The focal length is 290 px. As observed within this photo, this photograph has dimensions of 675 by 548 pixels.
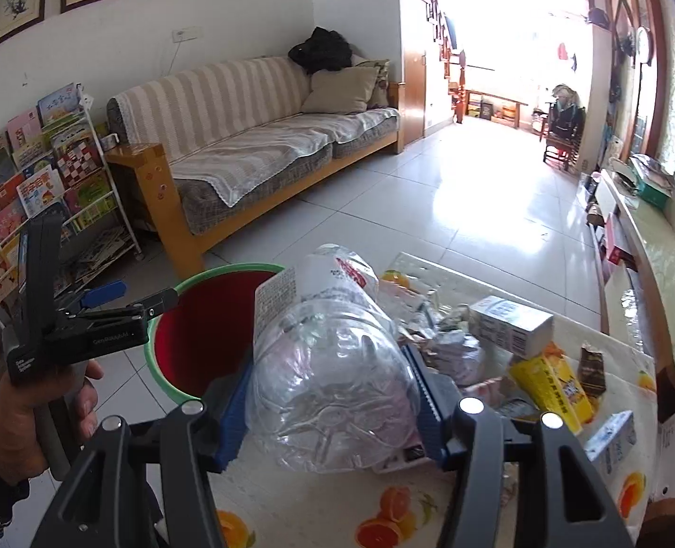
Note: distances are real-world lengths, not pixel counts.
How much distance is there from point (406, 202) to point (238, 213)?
90.6 cm

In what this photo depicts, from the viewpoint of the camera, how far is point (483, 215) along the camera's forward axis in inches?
56.65

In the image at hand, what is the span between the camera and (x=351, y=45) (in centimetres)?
183.4

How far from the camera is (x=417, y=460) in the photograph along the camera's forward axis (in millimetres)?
216

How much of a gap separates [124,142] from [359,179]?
139.0 cm

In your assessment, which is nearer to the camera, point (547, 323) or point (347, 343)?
point (347, 343)

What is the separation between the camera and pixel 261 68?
1445 millimetres

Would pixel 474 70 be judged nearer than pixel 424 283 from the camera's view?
No

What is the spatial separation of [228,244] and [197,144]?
60.6 cm

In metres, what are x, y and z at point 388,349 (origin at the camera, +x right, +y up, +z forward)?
(0.017, -0.025, 0.092)

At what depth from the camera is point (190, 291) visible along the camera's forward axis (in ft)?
1.35

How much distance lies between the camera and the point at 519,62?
2648 millimetres

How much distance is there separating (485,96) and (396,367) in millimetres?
4992

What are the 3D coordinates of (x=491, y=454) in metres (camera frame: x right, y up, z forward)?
(0.037, -0.043, 0.052)

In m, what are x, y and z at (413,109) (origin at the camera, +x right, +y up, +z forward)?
(0.670, 1.431, 2.184)

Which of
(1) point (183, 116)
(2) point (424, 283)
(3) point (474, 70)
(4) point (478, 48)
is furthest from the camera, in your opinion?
(3) point (474, 70)

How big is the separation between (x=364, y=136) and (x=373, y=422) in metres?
1.78

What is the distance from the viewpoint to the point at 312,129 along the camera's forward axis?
136.9cm

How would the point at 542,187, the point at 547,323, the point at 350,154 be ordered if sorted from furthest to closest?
the point at 542,187
the point at 350,154
the point at 547,323

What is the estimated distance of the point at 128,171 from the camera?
1.12m

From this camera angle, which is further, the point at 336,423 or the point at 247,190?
the point at 247,190

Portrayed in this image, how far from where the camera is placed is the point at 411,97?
2.06 meters

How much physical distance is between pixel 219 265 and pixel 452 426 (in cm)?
125.7
